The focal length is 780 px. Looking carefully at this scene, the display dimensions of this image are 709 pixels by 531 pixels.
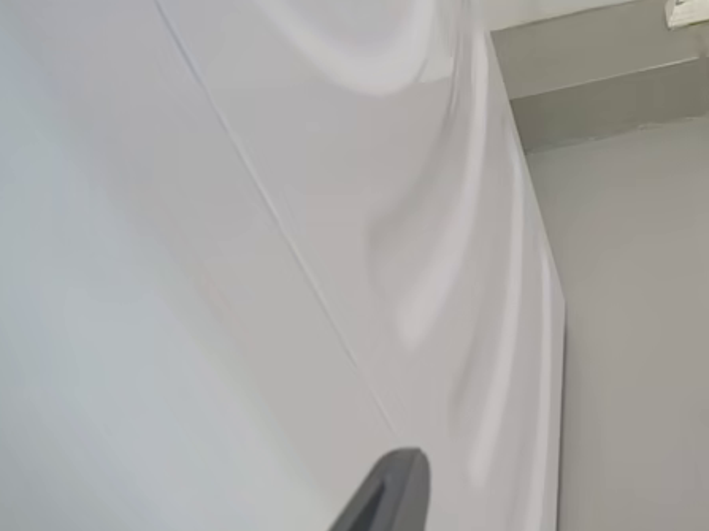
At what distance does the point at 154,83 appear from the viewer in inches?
7.82

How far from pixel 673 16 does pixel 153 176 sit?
2.816 ft

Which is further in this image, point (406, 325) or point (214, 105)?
point (406, 325)

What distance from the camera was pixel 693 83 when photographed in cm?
84.2

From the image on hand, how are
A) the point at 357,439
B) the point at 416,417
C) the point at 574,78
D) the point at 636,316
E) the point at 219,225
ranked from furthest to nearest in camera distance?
the point at 574,78 > the point at 636,316 > the point at 416,417 > the point at 357,439 > the point at 219,225

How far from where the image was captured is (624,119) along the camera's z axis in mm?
887

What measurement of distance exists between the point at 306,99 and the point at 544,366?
13.65 inches

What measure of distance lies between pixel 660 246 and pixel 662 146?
185mm

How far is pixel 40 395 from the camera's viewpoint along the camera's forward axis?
22.7cm

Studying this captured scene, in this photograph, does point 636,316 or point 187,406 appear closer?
point 187,406

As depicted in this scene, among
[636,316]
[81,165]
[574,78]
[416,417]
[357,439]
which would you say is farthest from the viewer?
[574,78]

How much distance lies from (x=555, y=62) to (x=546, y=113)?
0.239 ft

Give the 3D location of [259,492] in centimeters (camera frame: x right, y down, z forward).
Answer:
(-2.8, 6.7, 23.4)

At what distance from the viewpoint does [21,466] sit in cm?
24.9

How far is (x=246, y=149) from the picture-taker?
228 millimetres

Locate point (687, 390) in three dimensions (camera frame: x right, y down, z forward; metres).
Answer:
(0.255, 0.097, 0.558)

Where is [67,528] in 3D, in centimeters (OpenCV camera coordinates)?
(-9.0, 8.4, 26.5)

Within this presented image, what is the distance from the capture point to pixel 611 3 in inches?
38.75

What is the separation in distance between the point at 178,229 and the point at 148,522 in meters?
0.109

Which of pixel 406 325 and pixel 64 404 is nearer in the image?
pixel 64 404

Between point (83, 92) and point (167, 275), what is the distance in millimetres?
42

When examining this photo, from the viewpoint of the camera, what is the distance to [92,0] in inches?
7.31

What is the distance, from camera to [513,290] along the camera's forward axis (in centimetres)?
49.6
